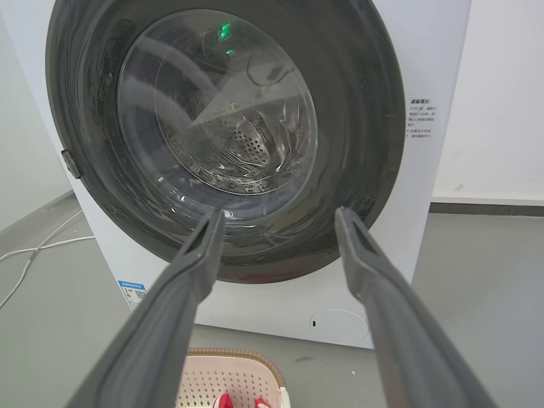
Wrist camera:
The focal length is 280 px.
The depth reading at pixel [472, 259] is 0.803m.
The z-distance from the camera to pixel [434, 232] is 0.928m.
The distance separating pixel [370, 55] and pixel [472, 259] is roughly 0.787m.
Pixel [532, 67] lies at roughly 0.719m from the camera.
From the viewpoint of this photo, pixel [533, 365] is 0.531m away.
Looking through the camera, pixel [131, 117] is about 0.439m away.
